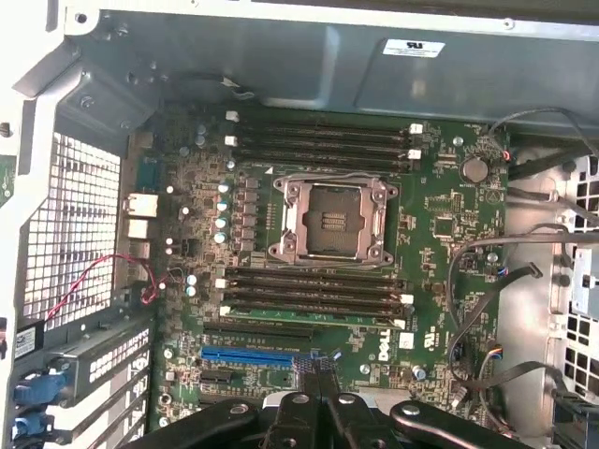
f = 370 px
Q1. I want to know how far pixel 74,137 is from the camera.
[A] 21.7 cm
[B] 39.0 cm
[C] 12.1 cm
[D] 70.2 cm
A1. [A]

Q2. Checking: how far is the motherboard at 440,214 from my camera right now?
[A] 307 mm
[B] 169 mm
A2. [A]

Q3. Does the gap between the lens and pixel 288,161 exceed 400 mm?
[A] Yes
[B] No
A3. [B]

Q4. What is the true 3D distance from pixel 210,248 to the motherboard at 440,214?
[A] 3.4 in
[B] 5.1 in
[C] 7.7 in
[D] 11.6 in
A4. [C]

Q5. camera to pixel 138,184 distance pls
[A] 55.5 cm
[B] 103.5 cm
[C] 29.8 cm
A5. [C]

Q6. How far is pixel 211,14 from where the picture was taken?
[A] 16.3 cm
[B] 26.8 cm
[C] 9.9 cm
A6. [A]

